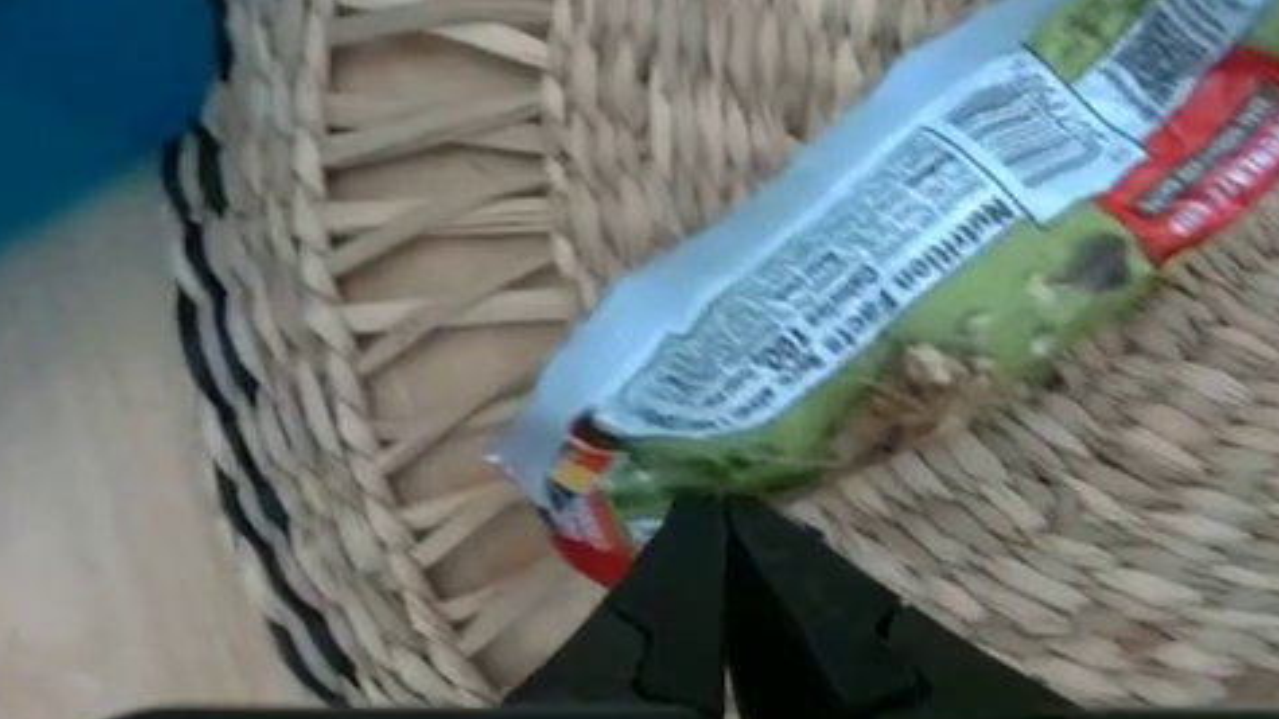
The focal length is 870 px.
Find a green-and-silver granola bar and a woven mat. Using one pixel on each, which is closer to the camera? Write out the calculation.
Green-and-silver granola bar: pixel (932, 241), depth ≈ 11.5 cm
Woven mat: pixel (445, 241), depth ≈ 13.8 cm
Depths: 11.5 < 13.8
Answer: green-and-silver granola bar
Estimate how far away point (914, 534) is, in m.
0.13
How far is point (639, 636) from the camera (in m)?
0.07
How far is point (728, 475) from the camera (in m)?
0.12
